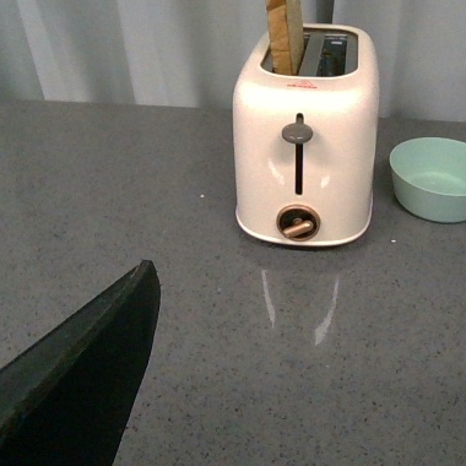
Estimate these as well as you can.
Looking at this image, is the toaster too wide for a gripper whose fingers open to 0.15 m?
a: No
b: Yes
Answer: a
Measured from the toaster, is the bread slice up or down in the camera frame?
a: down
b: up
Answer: b
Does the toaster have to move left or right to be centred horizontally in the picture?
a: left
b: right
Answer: a
